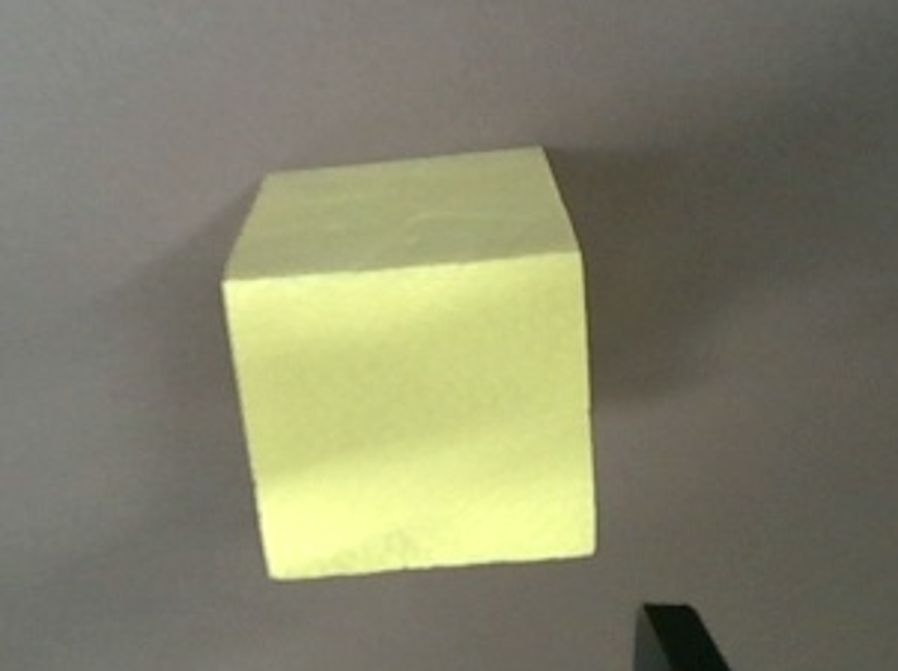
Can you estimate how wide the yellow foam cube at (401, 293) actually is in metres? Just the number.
0.058

